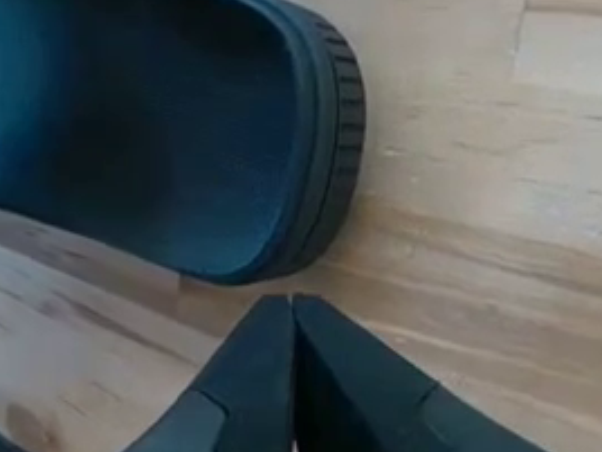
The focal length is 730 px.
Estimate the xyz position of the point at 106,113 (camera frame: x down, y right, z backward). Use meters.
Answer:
(-0.034, -0.059, -0.214)

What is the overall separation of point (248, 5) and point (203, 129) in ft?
0.112

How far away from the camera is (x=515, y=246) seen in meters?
0.179

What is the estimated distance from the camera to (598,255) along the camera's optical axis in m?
0.170

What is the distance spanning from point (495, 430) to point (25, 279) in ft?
0.776

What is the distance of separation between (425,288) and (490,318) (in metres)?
0.017

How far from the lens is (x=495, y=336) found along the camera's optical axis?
0.182 meters

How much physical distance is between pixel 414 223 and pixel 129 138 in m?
0.085

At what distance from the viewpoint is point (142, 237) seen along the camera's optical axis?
0.667 feet

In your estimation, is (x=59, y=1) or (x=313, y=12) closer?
(x=313, y=12)

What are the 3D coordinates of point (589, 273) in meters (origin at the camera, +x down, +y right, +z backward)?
(0.010, 0.064, -0.171)

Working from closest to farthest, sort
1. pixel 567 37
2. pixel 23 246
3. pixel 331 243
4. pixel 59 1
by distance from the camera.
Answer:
pixel 567 37 < pixel 331 243 < pixel 59 1 < pixel 23 246

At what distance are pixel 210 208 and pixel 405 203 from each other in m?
0.051

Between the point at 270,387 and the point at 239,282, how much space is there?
11.0cm

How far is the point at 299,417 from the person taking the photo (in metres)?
0.090

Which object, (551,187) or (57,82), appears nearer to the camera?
(551,187)

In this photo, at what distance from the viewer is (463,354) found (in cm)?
18.6

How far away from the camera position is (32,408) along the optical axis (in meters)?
0.270

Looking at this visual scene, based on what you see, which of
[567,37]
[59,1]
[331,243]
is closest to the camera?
[567,37]

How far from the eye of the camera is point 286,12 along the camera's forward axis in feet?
0.581

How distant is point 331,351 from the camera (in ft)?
0.279

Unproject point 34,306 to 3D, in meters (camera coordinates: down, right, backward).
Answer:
(0.031, -0.101, -0.268)

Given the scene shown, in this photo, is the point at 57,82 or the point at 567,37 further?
the point at 57,82
